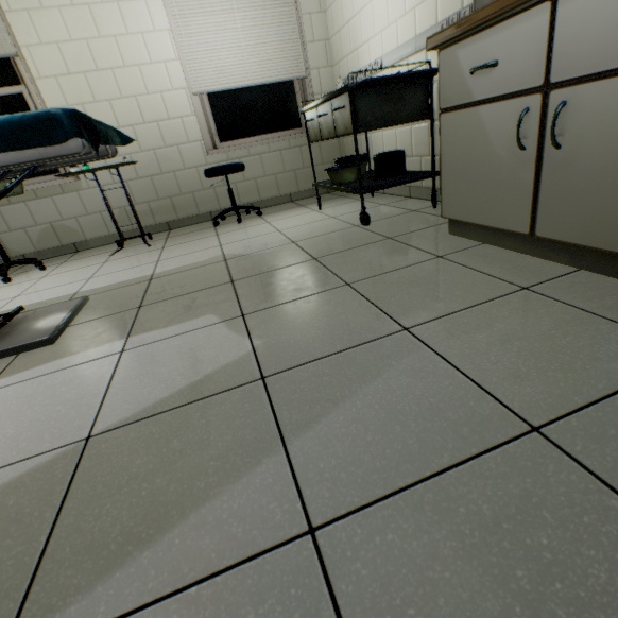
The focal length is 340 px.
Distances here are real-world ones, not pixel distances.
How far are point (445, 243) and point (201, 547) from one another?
5.68 feet

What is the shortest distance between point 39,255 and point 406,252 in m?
3.95

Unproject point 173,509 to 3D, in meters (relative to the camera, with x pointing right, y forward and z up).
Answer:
(-0.28, 0.70, -0.41)

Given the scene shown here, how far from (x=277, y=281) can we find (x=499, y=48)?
1.34m

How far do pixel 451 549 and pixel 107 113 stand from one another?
4.40 metres

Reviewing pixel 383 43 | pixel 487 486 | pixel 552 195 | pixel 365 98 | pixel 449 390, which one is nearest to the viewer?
pixel 487 486

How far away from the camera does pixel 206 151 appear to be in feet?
12.6

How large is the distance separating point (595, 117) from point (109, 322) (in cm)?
213

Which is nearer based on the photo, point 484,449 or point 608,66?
point 484,449

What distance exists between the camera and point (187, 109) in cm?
366

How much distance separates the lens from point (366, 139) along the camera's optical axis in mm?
3269

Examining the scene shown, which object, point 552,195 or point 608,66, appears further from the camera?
point 552,195

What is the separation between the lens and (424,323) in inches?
45.6

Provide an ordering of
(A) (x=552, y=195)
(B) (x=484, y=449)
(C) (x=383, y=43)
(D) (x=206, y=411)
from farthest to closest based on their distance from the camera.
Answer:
1. (C) (x=383, y=43)
2. (A) (x=552, y=195)
3. (D) (x=206, y=411)
4. (B) (x=484, y=449)

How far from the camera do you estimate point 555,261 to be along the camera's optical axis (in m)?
1.38

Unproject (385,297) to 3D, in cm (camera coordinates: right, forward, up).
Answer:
(32, 139, 5)

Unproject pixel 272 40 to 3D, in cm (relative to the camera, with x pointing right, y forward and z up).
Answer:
(-39, 361, 285)

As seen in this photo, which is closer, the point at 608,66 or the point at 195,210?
the point at 608,66

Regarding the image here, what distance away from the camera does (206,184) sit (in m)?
3.98

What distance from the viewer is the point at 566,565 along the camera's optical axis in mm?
492

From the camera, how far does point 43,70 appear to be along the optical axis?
3224 mm

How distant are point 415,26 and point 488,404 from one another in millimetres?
2878

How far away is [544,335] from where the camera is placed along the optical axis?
978 mm
